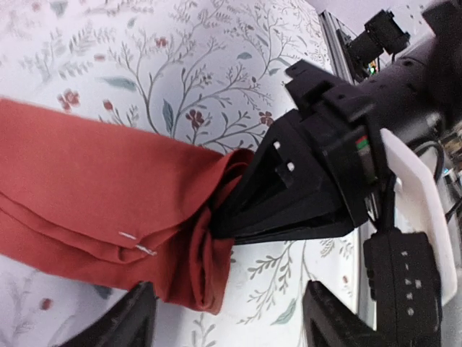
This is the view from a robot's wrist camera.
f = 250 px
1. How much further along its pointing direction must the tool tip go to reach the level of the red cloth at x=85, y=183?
Close to 0.044 m.
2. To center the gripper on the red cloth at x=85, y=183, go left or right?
Left for the red cloth at x=85, y=183.
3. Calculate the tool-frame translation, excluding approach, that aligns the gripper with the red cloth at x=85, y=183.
Move 0.081 m to the left and 0.028 m up.
